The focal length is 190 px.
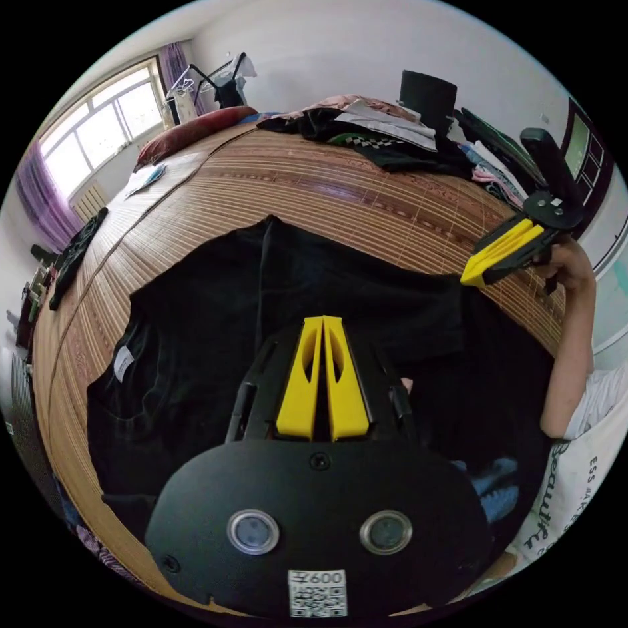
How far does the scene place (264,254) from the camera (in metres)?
0.343

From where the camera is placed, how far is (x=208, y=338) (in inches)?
11.91

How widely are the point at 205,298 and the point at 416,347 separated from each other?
1.277 feet

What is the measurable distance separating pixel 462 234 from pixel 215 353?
0.602 m

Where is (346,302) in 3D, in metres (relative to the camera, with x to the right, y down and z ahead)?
(0.054, -0.019, 0.307)

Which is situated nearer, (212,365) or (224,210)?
(212,365)

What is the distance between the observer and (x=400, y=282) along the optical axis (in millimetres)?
314

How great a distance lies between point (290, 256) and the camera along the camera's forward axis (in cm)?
34.6

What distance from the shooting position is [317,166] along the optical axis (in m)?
0.483

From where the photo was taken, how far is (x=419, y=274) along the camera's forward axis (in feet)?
1.022

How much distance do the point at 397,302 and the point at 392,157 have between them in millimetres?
509

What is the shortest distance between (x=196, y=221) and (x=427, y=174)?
28.64 inches

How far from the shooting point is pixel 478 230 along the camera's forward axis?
1.119 ft

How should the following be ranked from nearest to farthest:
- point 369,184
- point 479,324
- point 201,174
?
point 479,324 → point 369,184 → point 201,174

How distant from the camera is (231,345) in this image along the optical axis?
296mm

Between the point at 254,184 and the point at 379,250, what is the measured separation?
0.450 m

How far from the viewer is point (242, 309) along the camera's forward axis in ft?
1.034

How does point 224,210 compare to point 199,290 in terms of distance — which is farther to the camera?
point 224,210

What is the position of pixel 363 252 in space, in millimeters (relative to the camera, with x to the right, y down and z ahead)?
(102, -130, 370)

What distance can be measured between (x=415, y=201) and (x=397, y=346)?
1.280 ft

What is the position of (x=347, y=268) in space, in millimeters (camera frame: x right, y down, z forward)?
(59, -83, 330)

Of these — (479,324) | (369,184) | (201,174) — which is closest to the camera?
(479,324)

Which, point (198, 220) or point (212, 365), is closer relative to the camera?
point (212, 365)
